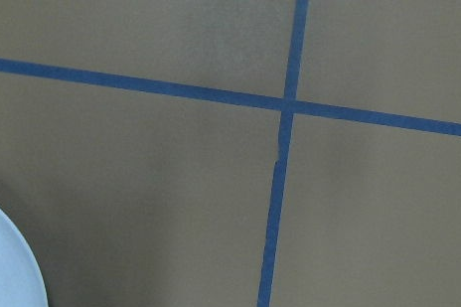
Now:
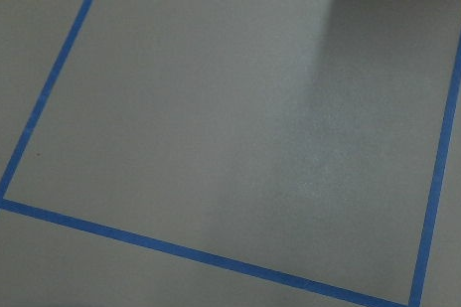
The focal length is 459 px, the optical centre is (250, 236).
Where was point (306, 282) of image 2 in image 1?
[169, 89]
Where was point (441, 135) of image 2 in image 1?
out of view
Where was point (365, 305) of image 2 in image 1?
[236, 105]
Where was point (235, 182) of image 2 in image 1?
out of view
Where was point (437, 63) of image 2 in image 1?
out of view
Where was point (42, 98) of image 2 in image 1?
out of view
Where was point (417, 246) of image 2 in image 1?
[288, 30]
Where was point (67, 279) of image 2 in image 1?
out of view
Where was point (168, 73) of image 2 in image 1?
out of view
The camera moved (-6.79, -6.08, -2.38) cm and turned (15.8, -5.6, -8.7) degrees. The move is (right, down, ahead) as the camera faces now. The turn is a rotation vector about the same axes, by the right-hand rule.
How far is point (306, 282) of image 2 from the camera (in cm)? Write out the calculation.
Same point in image 1: (169, 89)
Lens distortion: small
Corrected for the turn = (169, 89) rotated by (-15.8, 5.6, 8.7) degrees = (230, 214)
Parallax in x = 230 − 306 = -76 px
Pixels from centre = 230 − 250 = -20 px
Depth = (focal length × move right − pixels from centre × move ahead) ÷ parallax = (459 × (-6.79) − (-20) × (-2.38)) ÷ (-76) = (-3116.61 − 47.6) ÷ (-76) = -3164.21 ÷ (-76) = 41.6 cm
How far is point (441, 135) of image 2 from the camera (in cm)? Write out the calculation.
Same point in image 1: out of view, so can't triangulate
Depth by eye ≈ 45.3 cm
